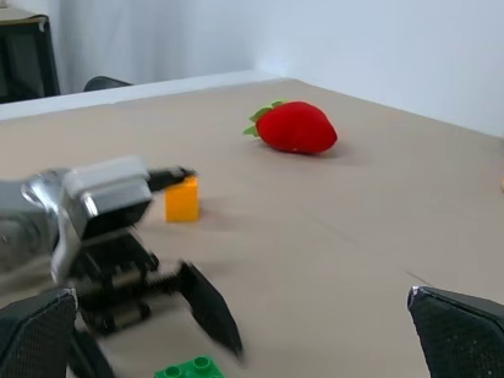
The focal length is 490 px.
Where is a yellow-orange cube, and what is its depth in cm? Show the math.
Position in the image: (182, 196)
Opposite edges: (165, 198), (197, 198)
Size in pixels = 197 - 165 = 32 px
Physical size ≈ 2.8 cm
Distance from the camera = focal length * physical size / size in pixels = 490 * 2.8 / 32 = 42.9 cm
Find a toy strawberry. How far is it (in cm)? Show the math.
Position in the image: (291, 126)
Opposite edges: (253, 121), (335, 132)
Size in pixels = sqrt((335 - 253)^2 + (132 - 121)^2) = 83 px
Physical size ≈ 9.8 cm
Distance from the camera = focal length * physical size / size in pixels = 490 * 9.8 / 83 = 57.9 cm
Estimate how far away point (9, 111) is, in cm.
77.8
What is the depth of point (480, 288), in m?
0.353
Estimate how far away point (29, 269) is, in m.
0.378
